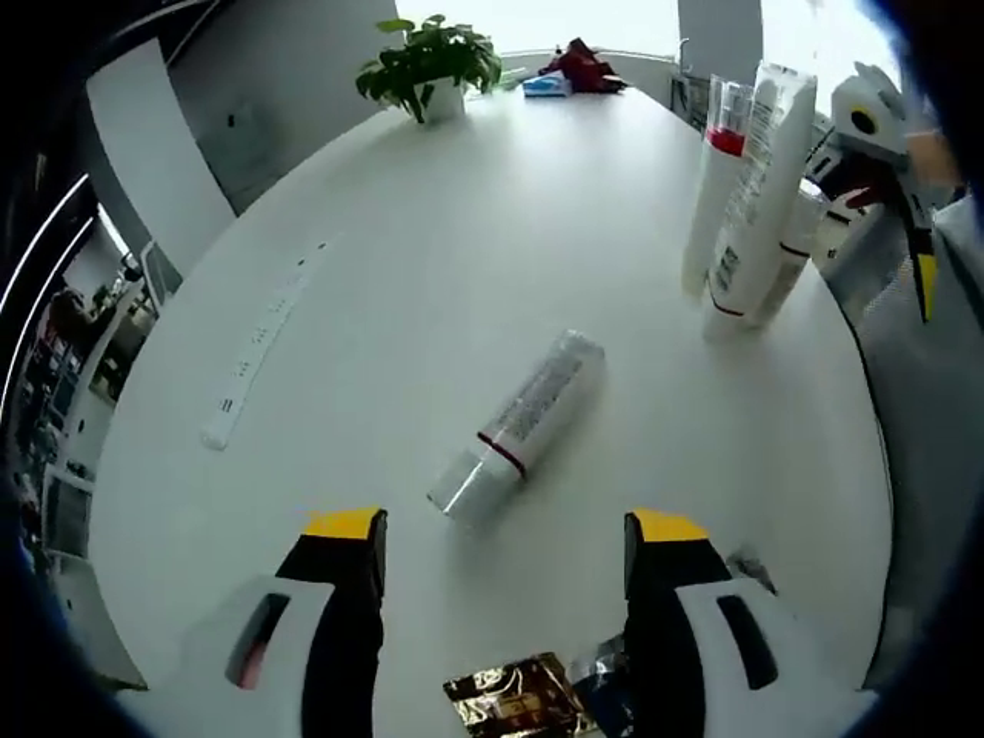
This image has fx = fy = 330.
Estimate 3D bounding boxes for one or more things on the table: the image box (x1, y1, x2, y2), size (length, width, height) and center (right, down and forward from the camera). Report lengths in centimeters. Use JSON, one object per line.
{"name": "white tube", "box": [427, 331, 604, 523], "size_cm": [11.7, 2.9, 2.9], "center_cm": [1.8, 3.3, 16.6]}

